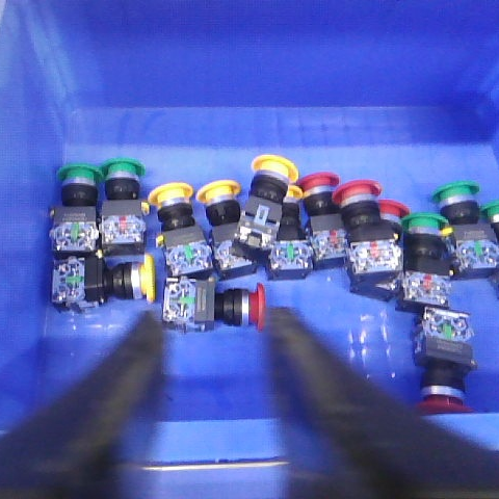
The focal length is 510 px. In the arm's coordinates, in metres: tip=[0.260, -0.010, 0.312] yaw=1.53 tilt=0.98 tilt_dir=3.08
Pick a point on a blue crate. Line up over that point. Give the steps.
Blue crate: pixel (414, 96)
Where the gripper would land: (192, 471)
Offset right in the picture ≈ 0.196 m
Offset up in the picture ≈ 0.337 m
Picture right, in the arm's axes = (cos(yaw), sin(yaw)) = (cos(1.53), sin(1.53)) = (0.041, 0.999)
Picture up, in the arm's axes = (-sin(yaw), cos(yaw)) = (-0.999, 0.041)
Move = offset right × picture right + offset up × picture up = 0.196 × (0.041, 0.999) + 0.337 × (-0.999, 0.041) = (-0.329, 0.210) m
Goal = tip + move = (0.260, -0.010) + (-0.329, 0.210) = (-0.069, 0.200) m
Length of the move = √((-0.329)² + 0.210²) = 0.390 m
Lined up before the move (within 0.02 m)? 0.390 ≥ 0.02, so no
